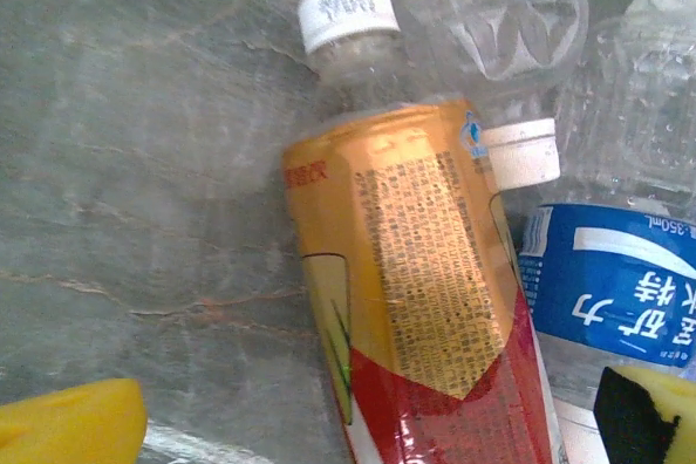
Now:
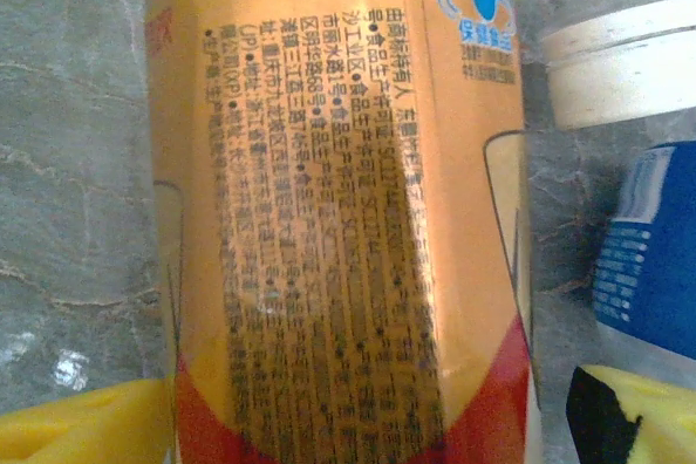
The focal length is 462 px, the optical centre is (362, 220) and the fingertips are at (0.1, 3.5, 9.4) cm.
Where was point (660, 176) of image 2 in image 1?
[546, 226]
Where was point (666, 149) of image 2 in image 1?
[548, 208]
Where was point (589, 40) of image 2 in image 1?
[499, 139]
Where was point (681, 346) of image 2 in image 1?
[564, 333]
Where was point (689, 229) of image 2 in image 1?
[564, 260]
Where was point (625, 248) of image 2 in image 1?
[528, 273]
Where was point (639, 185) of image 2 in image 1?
[534, 231]
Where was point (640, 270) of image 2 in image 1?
[538, 287]
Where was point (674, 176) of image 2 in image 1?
[553, 226]
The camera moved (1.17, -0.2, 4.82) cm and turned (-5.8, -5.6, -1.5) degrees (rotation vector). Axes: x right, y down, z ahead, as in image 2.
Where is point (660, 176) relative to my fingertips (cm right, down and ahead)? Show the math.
Match in image 1: (546, 226)
Lens distortion: small
Corrected for the turn = (546, 226) rotated by (5.8, 5.6, 1.5) degrees = (602, 184)
Shift in x = 602 − 660 = -58 px
Pixels from centre = 602 − 362 = 240 px
Depth = (focal length × move right − pixels from centre × move ahead) ÷ shift = (462 × 1.17 − 240 × 4.82) ÷ (-58) = (540.54 − 1156.8) ÷ (-58) = -616.26 ÷ (-58) = 10.6 cm
Right of the camera = (x − centre x) × depth ÷ focal length = (660 − 362) × 10.6 ÷ 462 = 6.8 cm
Down from the camera = (y − centre y) × depth ÷ focal length = (176 − 220) × 10.6 ÷ 462 = -1.0 cm
Offset = (right, down, depth) − fingertips = (6.8, -1.0, 10.6) − (0.1, 3.5, 9.4) = (6.7, -4.5, 1.2) cm
Between the fingers? no
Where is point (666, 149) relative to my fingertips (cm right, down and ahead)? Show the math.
Match in image 1: (548, 208)
Lens distortion: small
Corrected for the turn = (548, 208) rotated by (5.8, 5.6, 1.5) degrees = (605, 165)
Shift in x = 605 − 666 = -61 px
Pixels from centre = 605 − 362 = 243 px
Depth = (focal length × move right − pixels from centre × move ahead) ÷ shift = (462 × 1.17 − 243 × 4.82) ÷ (-61) = (540.54 − 1171.26) ÷ (-61) = -630.72 ÷ (-61) = 10.3 cm
Right of the camera = (x − centre x) × depth ÷ focal length = (666 − 362) × 10.3 ÷ 462 = 6.8 cm
Down from the camera = (y − centre y) × depth ÷ focal length = (149 − 220) × 10.3 ÷ 462 = -1.6 cm
Offset = (right, down, depth) − fingertips = (6.8, -1.6, 10.3) − (0.1, 3.5, 9.4) = (6.7, -5.1, 0.9) cm
Between the fingers? no
